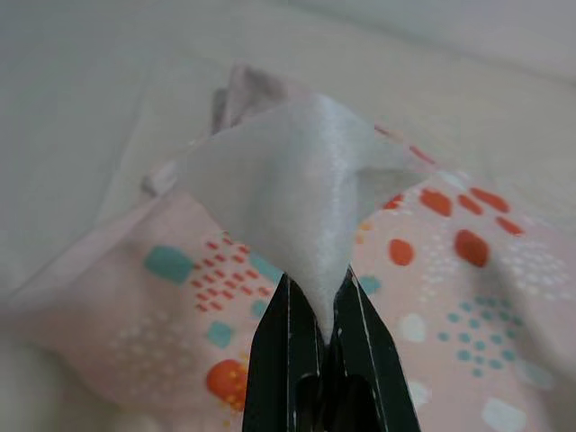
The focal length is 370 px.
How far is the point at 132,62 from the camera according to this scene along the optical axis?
1.780 feet

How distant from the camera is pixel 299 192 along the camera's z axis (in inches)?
3.00

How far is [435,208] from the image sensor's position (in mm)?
296

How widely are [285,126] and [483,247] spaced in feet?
0.86

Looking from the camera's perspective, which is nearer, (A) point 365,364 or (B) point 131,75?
(A) point 365,364

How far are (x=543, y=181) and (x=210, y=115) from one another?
1.774 feet

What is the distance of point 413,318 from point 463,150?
1.433ft

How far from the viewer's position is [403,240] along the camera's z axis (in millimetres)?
271

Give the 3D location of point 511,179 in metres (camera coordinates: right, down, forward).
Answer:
(0.355, -0.057, 0.583)

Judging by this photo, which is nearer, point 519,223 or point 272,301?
point 272,301

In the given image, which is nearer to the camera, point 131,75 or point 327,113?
point 327,113

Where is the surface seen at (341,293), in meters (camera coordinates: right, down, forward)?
(0.011, 0.016, 0.076)

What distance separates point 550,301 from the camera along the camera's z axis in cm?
27.4

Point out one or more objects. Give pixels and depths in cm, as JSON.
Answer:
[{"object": "crumpled white tissue", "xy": [302, 184], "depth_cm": 7.6}]

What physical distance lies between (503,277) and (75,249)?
1.251ft

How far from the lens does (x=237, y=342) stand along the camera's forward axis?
23.9 cm

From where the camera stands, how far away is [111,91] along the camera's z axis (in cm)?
50.5

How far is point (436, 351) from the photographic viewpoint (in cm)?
24.2
